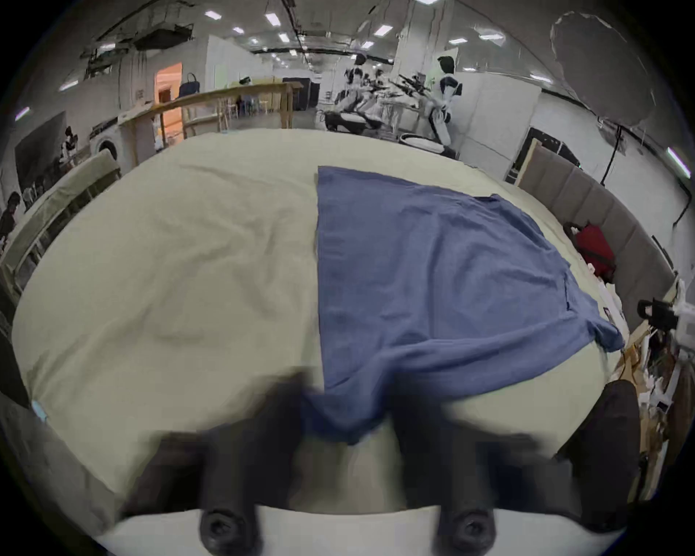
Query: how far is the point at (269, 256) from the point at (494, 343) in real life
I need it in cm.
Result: 24.6cm
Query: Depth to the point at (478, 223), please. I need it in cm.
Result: 33.2cm
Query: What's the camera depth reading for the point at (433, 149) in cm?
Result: 197.4cm
